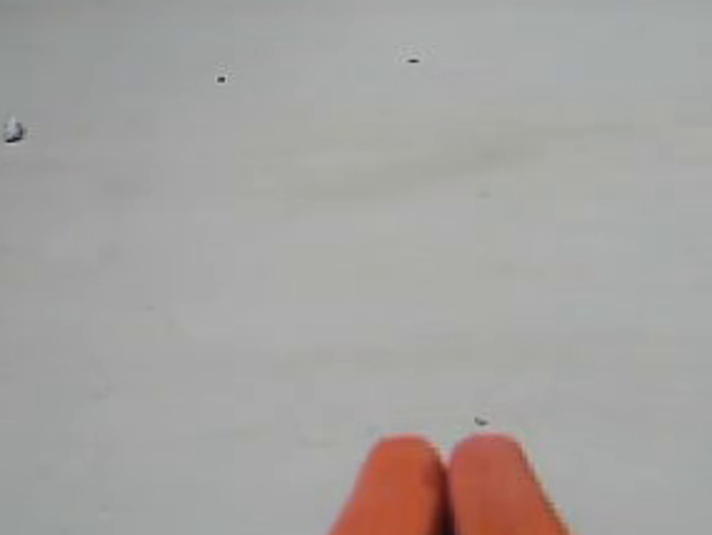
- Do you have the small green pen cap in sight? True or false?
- false
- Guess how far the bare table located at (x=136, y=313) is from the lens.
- 44.2 centimetres
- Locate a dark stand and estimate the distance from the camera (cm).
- no dark stand in view
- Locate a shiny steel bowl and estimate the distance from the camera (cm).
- no shiny steel bowl visible
